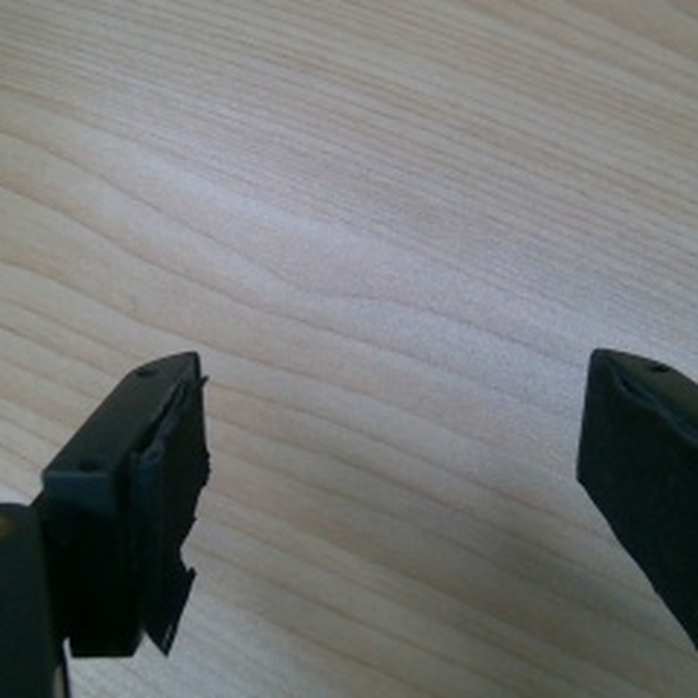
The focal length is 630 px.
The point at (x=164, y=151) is 0 cm above the table.
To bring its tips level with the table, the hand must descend 2 cm.
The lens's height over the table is 13 cm.
